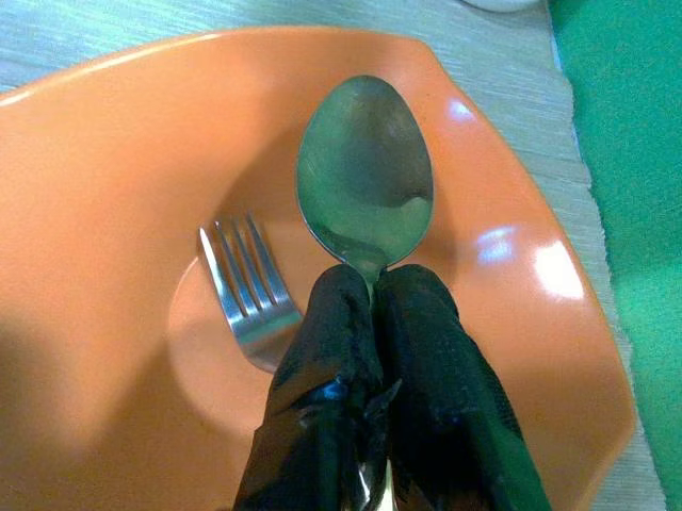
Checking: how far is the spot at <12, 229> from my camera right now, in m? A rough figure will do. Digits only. 0.12
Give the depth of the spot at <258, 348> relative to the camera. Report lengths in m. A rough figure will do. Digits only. 0.15
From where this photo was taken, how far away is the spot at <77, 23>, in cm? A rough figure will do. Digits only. 18
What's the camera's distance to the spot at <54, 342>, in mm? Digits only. 128
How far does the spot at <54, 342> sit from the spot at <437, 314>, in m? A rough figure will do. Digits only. 0.12
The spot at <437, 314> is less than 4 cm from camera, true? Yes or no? No
